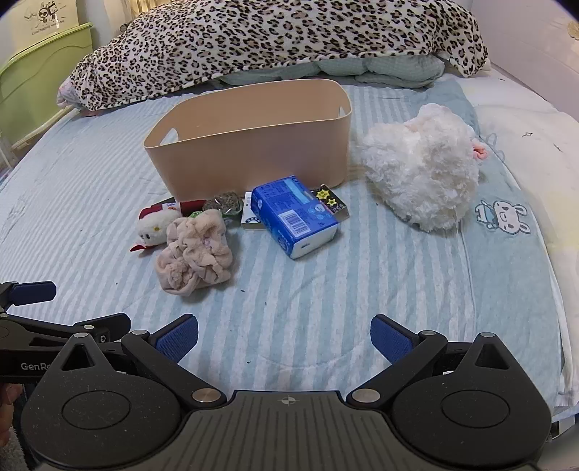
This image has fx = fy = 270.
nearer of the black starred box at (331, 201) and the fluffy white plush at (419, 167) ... the fluffy white plush
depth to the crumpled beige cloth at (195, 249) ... 27.2 cm
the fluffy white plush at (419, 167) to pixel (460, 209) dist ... 7.5 cm
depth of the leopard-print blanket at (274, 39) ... 57.5 cm
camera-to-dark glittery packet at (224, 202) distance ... 35.3 cm
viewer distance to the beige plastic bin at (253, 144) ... 31.6 cm
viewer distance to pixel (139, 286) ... 31.8 cm
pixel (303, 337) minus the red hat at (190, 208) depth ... -8.7 cm
